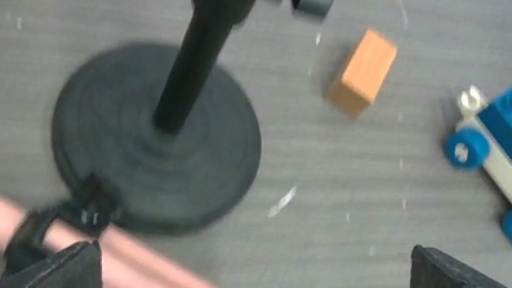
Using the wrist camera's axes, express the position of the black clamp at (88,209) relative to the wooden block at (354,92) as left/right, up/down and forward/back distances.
Left 0.131 metres, down 0.069 metres, back 0.102 metres.
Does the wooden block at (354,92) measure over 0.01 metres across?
Yes.
